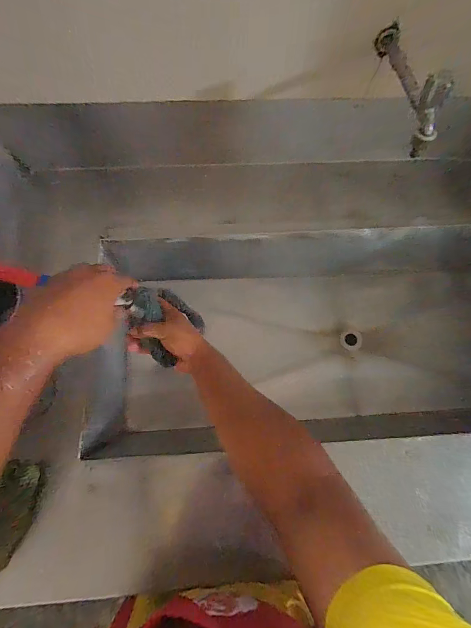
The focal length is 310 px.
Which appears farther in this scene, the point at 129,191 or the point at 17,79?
the point at 129,191

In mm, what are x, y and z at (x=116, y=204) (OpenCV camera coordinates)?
(-327, -302, 844)

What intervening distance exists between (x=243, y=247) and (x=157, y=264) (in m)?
0.238

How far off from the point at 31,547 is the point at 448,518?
2.467ft

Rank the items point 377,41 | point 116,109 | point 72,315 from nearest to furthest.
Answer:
point 72,315
point 377,41
point 116,109

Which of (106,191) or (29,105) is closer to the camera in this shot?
(29,105)

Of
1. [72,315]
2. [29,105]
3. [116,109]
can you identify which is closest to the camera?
[72,315]

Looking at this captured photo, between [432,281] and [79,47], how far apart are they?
97.8 cm

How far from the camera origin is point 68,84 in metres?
0.696

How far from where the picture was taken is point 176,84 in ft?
2.458

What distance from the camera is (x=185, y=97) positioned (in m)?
0.765

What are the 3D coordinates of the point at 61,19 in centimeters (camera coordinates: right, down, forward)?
(-36.1, -61.1, 63.7)

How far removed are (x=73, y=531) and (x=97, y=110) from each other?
0.915m

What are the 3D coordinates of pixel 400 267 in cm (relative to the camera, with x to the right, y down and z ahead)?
(43.1, -12.2, 80.4)

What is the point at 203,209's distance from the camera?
892 millimetres

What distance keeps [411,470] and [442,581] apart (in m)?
1.007

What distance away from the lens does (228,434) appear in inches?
17.90

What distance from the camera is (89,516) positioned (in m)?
0.596

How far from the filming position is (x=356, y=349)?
0.872 meters

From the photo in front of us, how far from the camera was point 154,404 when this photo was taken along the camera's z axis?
2.514 feet

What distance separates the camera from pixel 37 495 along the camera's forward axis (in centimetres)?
56.0

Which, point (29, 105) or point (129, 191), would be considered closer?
point (29, 105)

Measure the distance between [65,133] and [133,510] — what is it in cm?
86.2
